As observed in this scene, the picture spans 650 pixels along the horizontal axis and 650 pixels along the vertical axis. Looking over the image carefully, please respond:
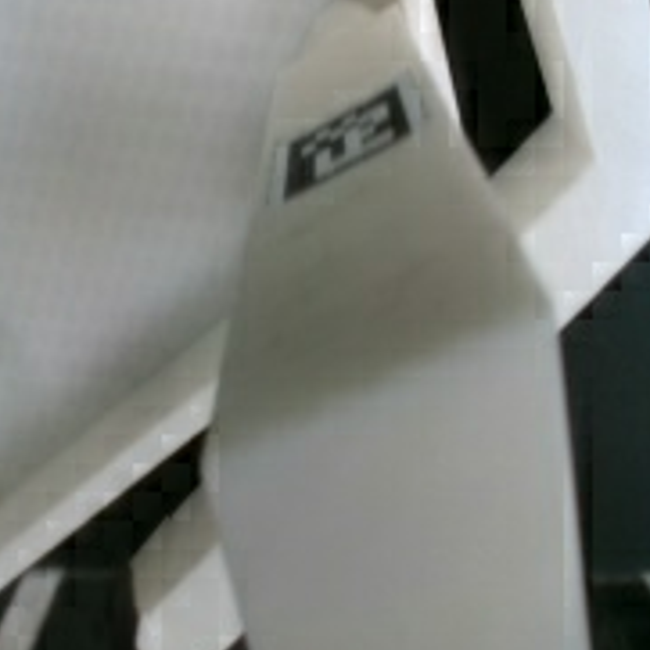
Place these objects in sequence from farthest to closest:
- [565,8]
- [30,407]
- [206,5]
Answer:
[30,407] > [206,5] > [565,8]

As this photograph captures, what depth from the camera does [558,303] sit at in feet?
0.524

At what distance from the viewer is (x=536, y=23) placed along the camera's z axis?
15.2 cm

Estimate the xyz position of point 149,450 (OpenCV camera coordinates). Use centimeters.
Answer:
(-5.3, 2.1, 17.1)

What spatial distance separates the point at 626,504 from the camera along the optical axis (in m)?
0.209

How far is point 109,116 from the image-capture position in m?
0.170

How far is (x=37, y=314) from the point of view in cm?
18.6

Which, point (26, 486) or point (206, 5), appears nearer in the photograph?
point (206, 5)

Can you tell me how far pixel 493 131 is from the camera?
6.83 inches

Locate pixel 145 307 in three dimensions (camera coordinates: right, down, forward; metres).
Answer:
(-0.059, -0.003, 0.185)

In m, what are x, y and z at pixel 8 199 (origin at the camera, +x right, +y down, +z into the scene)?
(-0.099, -0.022, 0.176)

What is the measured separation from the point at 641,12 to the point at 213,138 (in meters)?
0.116

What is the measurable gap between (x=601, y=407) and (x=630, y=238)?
0.179ft

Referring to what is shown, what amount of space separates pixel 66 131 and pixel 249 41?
5.9cm

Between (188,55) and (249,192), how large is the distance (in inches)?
1.14

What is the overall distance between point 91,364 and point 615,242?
162 mm

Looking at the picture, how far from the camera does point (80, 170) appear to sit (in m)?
0.174

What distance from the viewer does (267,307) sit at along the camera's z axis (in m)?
0.066

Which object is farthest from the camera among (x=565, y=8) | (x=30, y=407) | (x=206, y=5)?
(x=30, y=407)

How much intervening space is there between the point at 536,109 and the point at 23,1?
0.497 ft

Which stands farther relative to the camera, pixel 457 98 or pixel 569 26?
pixel 457 98

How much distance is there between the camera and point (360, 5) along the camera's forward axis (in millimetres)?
162
